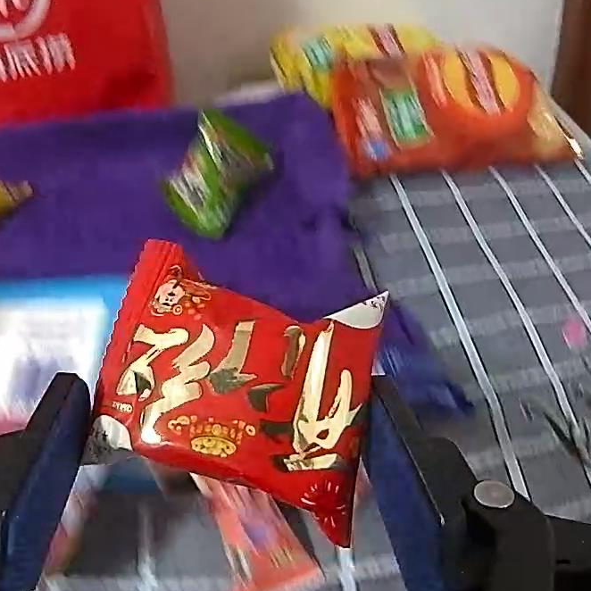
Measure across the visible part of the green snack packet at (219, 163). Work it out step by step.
Real span ≈ 7.3 cm
Edge pixels: (179, 218), (245, 129)
Apparent span = √((245 - 179)² + (218 - 129)²) = 111 px
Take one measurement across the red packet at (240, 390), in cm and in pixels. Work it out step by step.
Real span ≈ 5.2 cm
Edge pixels: (104, 358), (365, 420)
Apparent span = √((365 - 104)² + (420 - 358)²) = 268 px
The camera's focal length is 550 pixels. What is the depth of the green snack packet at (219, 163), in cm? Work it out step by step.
Depth = focal length × real span / apparent span = 550 × 7.3 / 111 = 36.2 cm
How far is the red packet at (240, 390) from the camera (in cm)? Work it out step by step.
Depth = focal length × real span / apparent span = 550 × 5.2 / 268 = 10.7 cm
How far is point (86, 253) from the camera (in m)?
0.359
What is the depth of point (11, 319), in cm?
24.5
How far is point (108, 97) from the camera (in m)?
0.449
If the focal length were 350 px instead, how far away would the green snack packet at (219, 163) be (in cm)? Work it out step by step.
Depth = focal length × real span / apparent span = 350 × 7.3 / 111 = 23.0 cm
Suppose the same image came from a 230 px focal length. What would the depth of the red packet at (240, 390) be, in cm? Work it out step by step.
Depth = focal length × real span / apparent span = 230 × 5.2 / 268 = 4.5 cm
